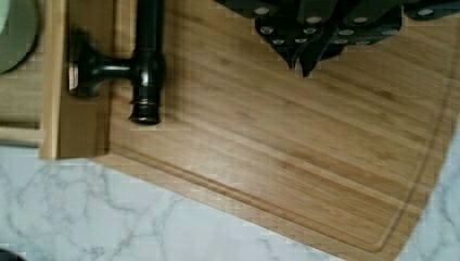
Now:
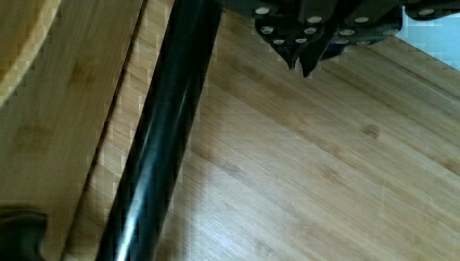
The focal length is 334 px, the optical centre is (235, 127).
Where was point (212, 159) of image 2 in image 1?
[186, 15]
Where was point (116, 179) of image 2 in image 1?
[131, 38]
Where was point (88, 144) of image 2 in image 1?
[110, 13]
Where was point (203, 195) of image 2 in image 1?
[185, 38]
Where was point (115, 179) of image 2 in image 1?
[130, 38]
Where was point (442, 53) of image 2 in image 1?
out of view
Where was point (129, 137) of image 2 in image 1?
[132, 10]
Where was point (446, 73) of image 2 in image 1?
out of view
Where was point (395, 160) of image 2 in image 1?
out of view
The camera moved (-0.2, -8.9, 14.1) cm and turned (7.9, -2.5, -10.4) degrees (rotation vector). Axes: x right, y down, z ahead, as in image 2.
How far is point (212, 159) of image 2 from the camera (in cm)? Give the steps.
Same point in image 1: (186, 15)
Lens distortion: small
Without the rotation = (186, 15) rotated by (-7.9, 2.5, 10.4) degrees = (218, 59)
Shift in y = 59 − 159 = -100 px
Pixels from centre = 59 − 127 = -68 px
Depth = (focal length × move down − pixels from centre × move ahead) ÷ shift = (334 × (-8.9) − (-68) × 14.1) ÷ (-100) = (-2972.6 − (-958.8)) ÷ (-100) = -2013.8 ÷ (-100) = 20.1 cm
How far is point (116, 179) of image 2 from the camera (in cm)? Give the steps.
Same point in image 1: (131, 38)
Lens distortion: small
Without the rotation = (131, 38) rotated by (-7.9, 2.5, 10.4) degrees = (162, 71)
Shift in y = 71 − 179 = -108 px
Pixels from centre = 71 − 127 = -56 px
Depth = (focal length × move down − pixels from centre × move ahead) ÷ shift = (334 × (-8.9) − (-56) × 14.1) ÷ (-108) = (-2972.6 − (-789.6)) ÷ (-108) = -2183 ÷ (-108) = 20.2 cm
